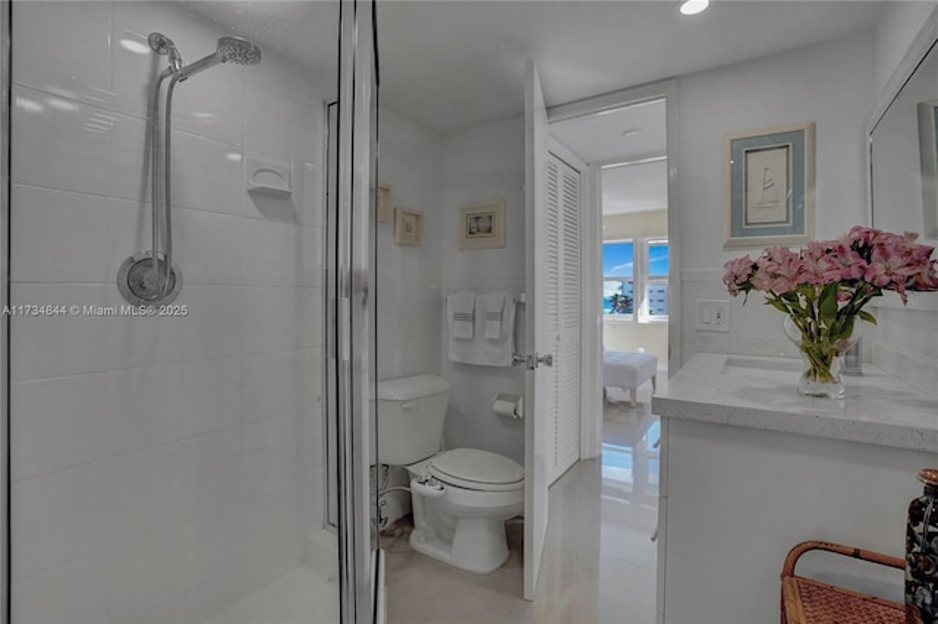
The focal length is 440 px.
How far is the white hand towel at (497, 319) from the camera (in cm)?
227.3
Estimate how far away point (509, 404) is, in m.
2.260
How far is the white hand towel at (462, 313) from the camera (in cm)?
234.0
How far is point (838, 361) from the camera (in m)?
0.989
